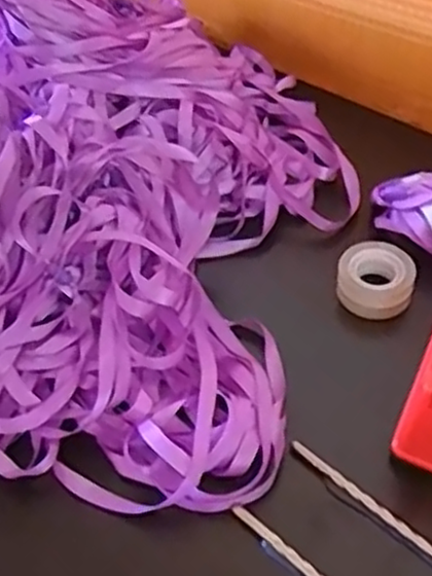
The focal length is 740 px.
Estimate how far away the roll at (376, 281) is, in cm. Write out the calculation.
Edge pixels: (336, 281), (415, 281)
True size: about 5.2 cm
Size in pixels = 415 - 336 = 79 px
Depth = focal length * true size / size in pixels = 740 * 5.2 / 79 = 48.7 cm
